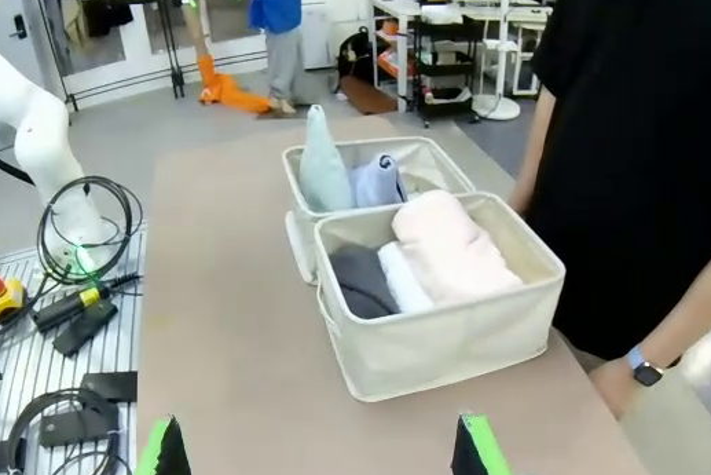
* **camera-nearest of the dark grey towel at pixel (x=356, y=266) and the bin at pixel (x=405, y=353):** The bin
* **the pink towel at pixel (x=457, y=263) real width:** 11.1 cm
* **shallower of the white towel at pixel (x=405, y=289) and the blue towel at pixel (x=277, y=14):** The white towel
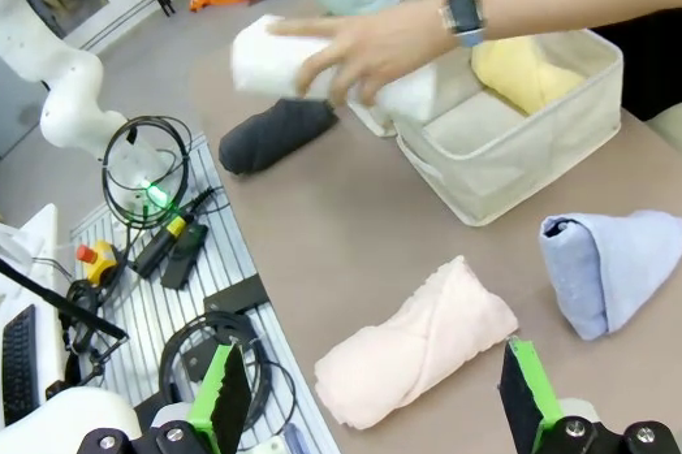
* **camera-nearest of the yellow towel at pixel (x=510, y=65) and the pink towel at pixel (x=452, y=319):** The pink towel
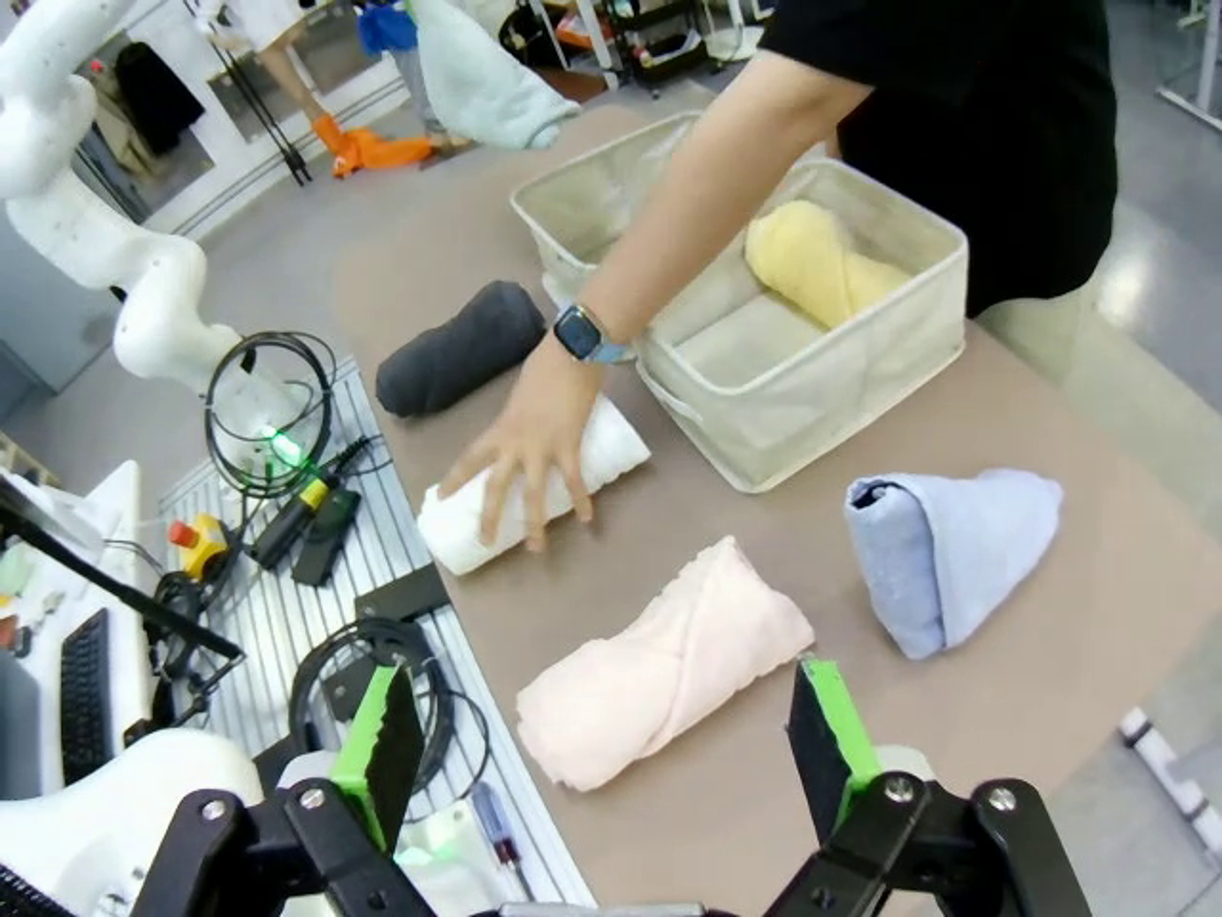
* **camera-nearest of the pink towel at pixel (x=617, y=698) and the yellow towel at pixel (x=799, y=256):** The pink towel
